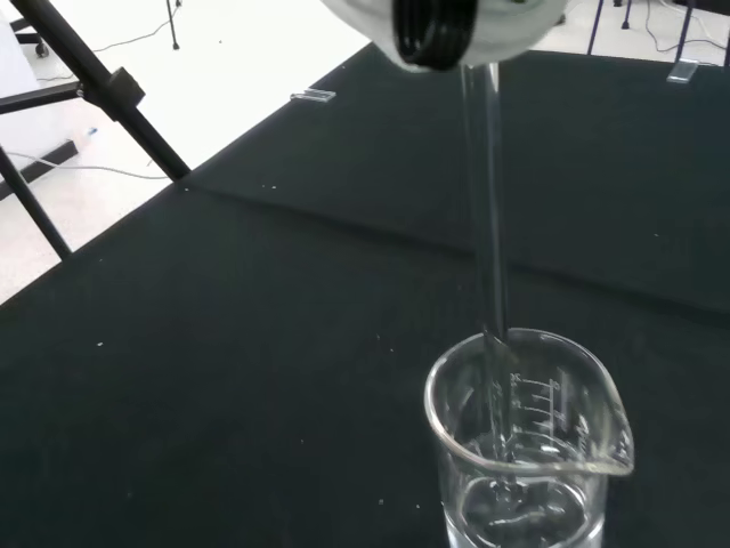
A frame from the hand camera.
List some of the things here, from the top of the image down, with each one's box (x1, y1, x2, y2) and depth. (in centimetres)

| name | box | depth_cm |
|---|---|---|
| black metal tripod | [0, 0, 189, 259] | 59.2 |
| clear glass beaker | [424, 329, 634, 548] | 28.9 |

